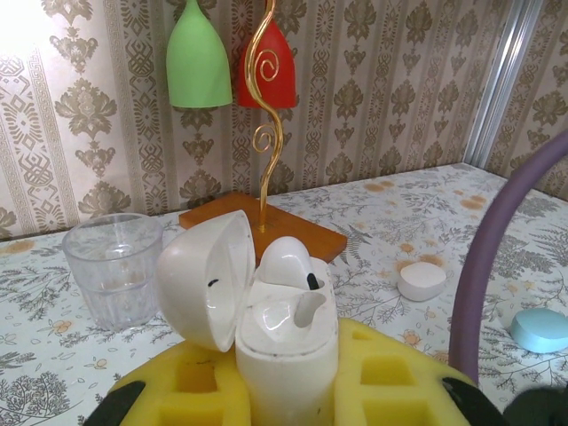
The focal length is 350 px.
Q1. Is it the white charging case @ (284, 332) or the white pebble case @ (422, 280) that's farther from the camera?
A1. The white pebble case is deeper.

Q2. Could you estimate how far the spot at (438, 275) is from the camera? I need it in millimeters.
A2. Roughly 401 mm.

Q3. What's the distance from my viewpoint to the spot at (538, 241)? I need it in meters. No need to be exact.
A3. Around 0.54 m.

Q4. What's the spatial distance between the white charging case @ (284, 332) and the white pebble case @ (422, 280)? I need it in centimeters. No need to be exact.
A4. I get 37 cm.

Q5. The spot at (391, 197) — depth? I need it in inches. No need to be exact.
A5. Depth: 26 in.

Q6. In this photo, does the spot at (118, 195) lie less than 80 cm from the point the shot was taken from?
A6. Yes

